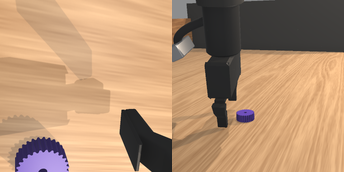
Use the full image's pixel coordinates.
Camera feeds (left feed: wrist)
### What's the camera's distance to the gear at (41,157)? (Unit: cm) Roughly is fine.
13 centimetres.

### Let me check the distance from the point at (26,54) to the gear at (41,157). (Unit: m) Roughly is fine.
0.06 metres.

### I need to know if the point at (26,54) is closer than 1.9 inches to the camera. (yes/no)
No.

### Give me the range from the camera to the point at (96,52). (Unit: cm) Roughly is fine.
13 centimetres.

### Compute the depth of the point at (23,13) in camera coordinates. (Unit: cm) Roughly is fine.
11 centimetres.

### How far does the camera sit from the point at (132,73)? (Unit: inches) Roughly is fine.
6 inches.

